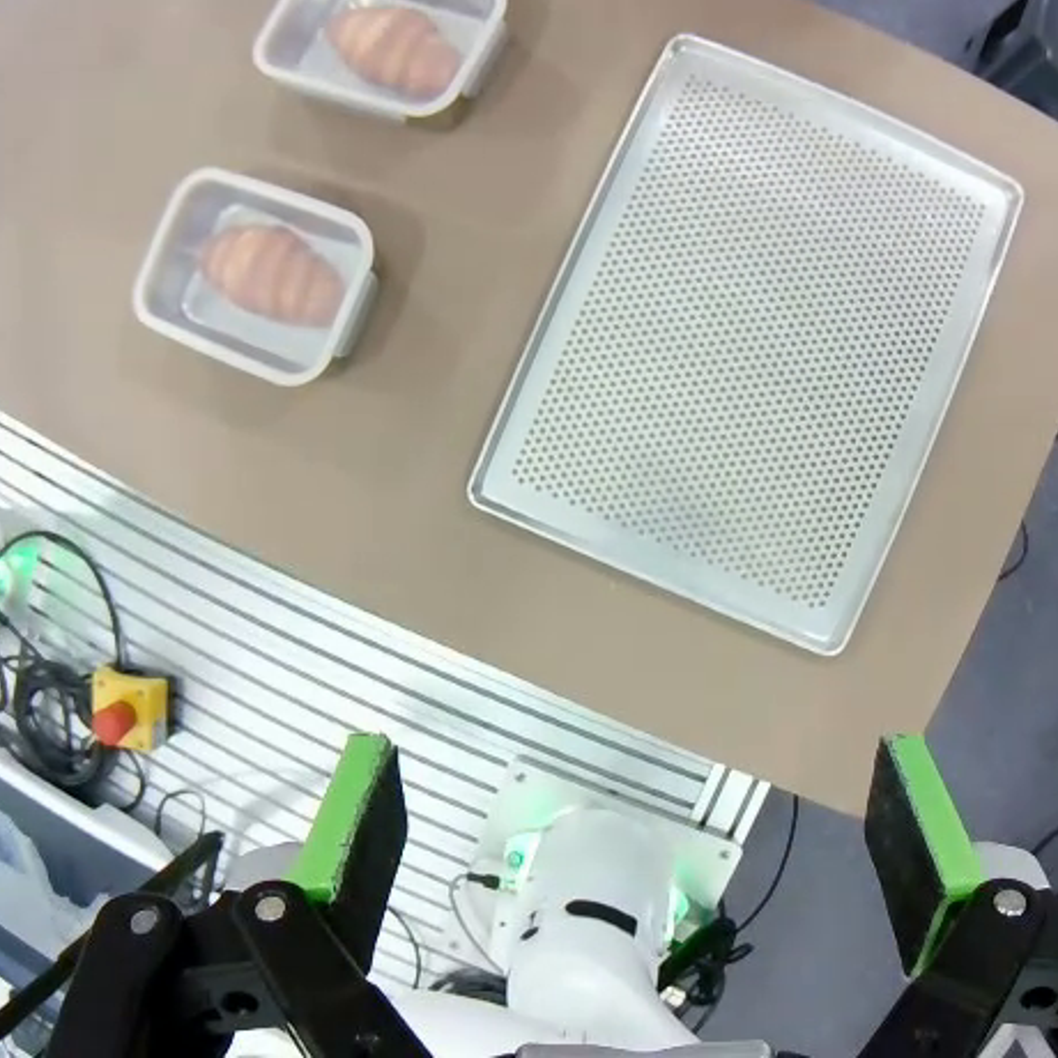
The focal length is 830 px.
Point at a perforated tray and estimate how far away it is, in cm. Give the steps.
Location: (739, 369)
Endpoints: (565, 261), (939, 422)
Size in the image = sqrt((939 - 565)^2 + (422 - 261)^2) = 407 px
Real size ≈ 30.8 cm
Depth = focal length * real size / size in the image = 830 * 30.8 / 407 = 62.8 cm
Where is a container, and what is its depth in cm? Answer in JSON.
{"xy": [212, 201], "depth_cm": 58.3}
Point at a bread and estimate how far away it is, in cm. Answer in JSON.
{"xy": [392, 47], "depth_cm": 55.8}
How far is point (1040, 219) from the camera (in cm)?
59.1
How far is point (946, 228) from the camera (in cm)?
59.4
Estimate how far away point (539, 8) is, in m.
0.593
